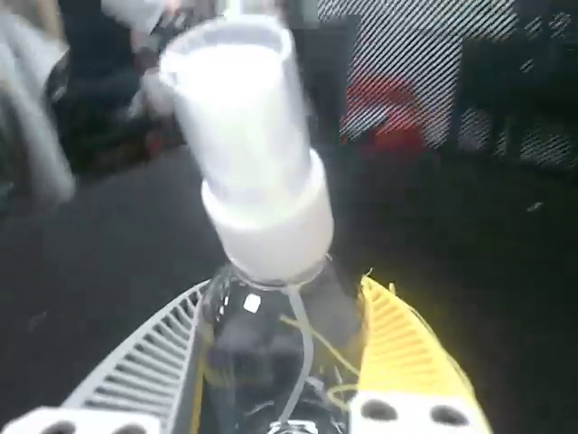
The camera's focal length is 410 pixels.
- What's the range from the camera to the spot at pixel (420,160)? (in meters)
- 0.407m.
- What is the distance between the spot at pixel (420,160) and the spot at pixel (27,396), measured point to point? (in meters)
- 0.363m.
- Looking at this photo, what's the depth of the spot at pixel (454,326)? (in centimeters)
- 22.6cm.
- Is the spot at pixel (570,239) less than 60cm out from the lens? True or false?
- True.
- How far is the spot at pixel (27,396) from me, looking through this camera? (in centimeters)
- 20.5cm.
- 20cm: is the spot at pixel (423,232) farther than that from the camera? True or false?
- True.
